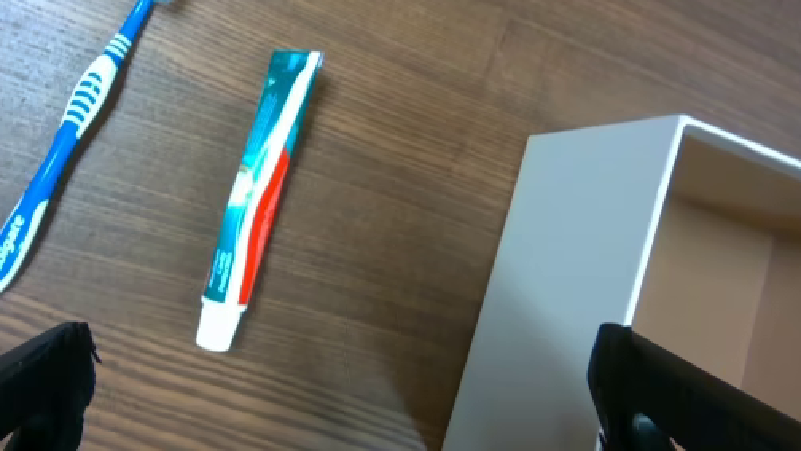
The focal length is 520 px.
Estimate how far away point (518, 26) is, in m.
0.289
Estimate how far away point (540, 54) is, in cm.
29.2
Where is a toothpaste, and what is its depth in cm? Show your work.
Location: (250, 212)
Opposite edges: (209, 350), (298, 51)
Apparent span = √((298 - 209)² + (350 - 51)²) = 312 px
True span ≈ 14.4 cm
Depth = focal length · true span / apparent span = 520 · 14.4 / 312 = 24.0 cm
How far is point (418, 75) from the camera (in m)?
0.275
